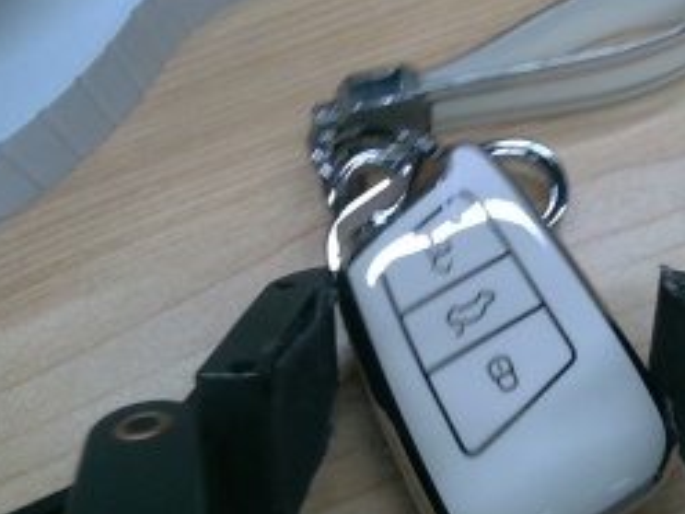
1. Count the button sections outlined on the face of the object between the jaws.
Three
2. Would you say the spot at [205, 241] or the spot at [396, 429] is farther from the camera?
the spot at [205, 241]
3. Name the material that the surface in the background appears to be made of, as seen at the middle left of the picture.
Light wood
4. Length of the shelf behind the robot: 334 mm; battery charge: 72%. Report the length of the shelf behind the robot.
334 mm
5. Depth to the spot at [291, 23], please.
15.1 cm
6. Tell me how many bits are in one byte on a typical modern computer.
Eight bits
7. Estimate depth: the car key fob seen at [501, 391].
7.8 cm
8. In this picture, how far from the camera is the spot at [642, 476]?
7.4 cm
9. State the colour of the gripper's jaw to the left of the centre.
The gripper's jaw is black.
